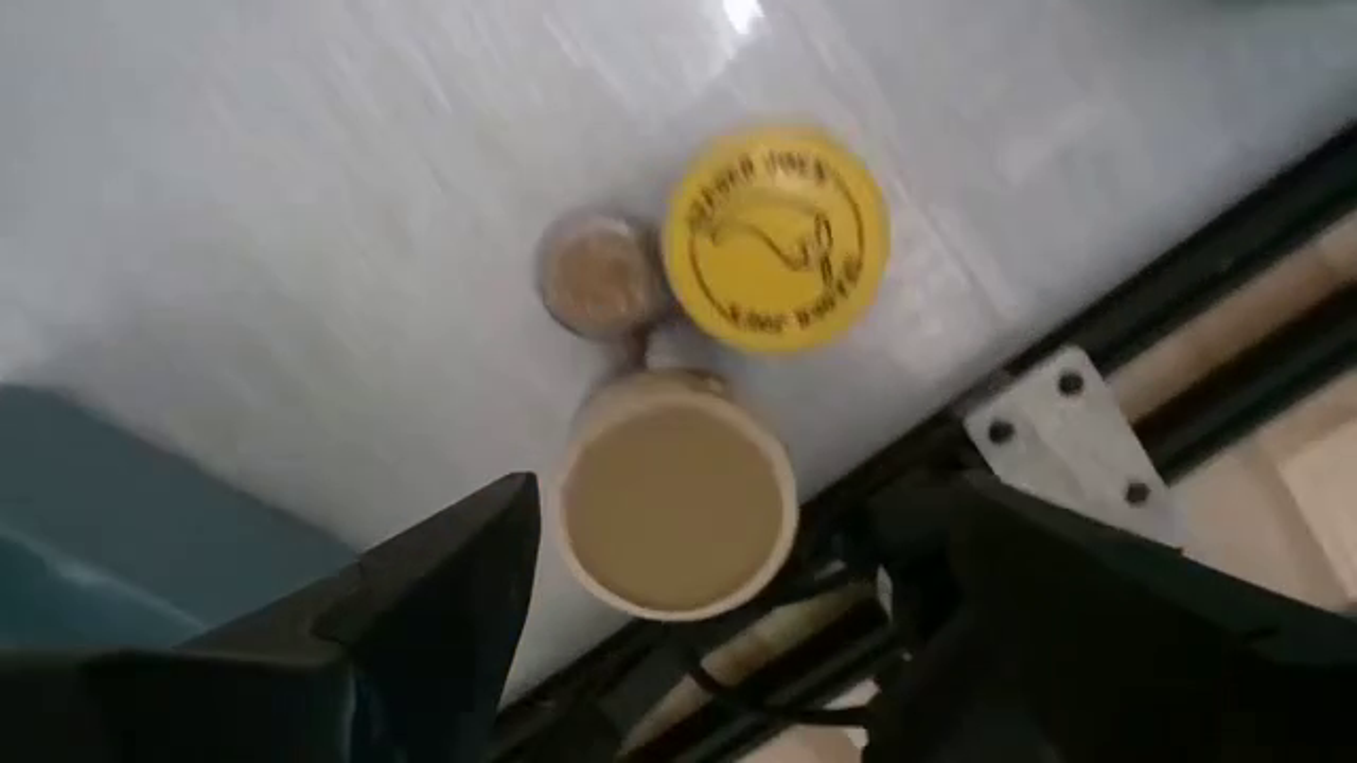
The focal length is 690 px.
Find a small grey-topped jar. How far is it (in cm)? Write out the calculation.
Location: (601, 272)
Edges: (604, 213), (604, 338)
Apparent span = 338 - 213 = 125 px
Actual span ≈ 3.6 cm
Depth = focal length · actual span / apparent span = 690 · 3.6 / 125 = 19.9 cm
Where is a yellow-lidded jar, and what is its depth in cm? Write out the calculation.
Location: (774, 236)
Edges: (662, 240), (887, 240)
Apparent span = 887 - 662 = 225 px
Actual span ≈ 4.8 cm
Depth = focal length · actual span / apparent span = 690 · 4.8 / 225 = 14.7 cm
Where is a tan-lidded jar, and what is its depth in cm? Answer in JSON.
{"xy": [675, 497], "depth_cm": 16.5}
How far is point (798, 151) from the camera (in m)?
0.141
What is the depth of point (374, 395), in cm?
26.4
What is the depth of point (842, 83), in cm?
23.6
